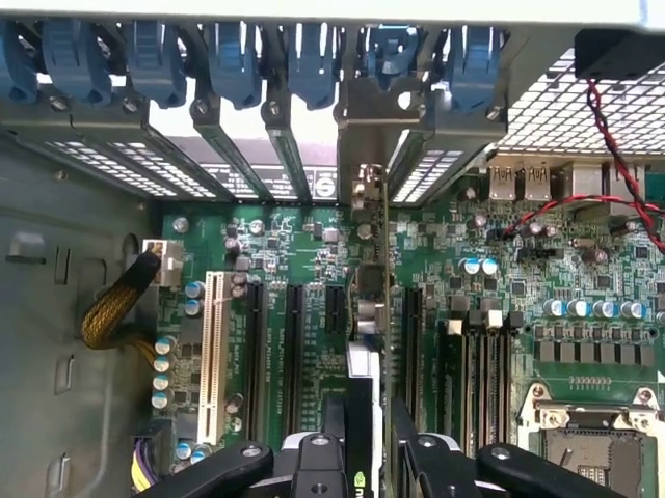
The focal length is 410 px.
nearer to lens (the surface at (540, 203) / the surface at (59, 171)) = surface at (59, 171)
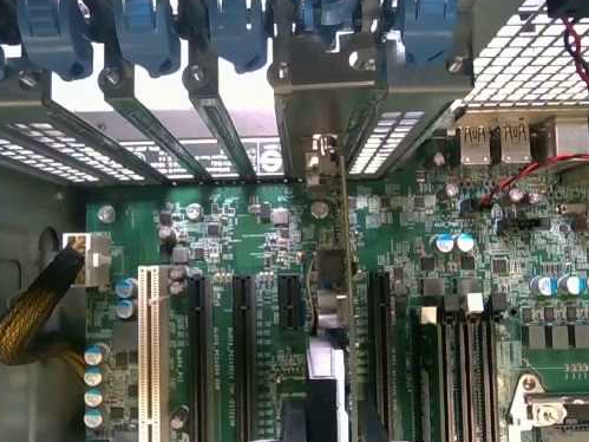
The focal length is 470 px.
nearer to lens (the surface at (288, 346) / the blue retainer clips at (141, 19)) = blue retainer clips at (141, 19)
